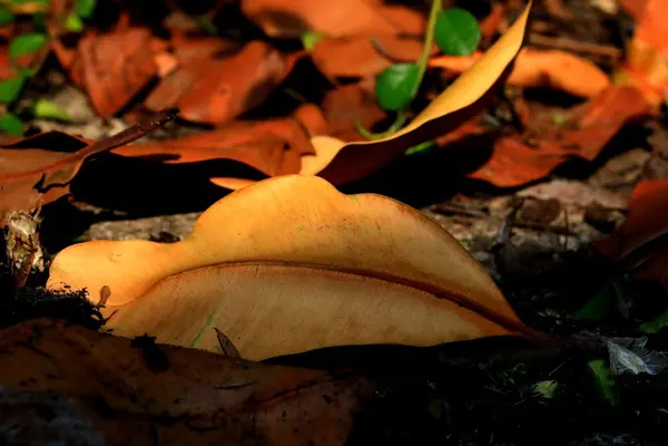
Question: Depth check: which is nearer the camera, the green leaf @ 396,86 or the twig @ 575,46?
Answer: The green leaf.

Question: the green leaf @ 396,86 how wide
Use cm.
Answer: Approx. 1.3 cm.

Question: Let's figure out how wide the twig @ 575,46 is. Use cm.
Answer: Approx. 0.3 cm.

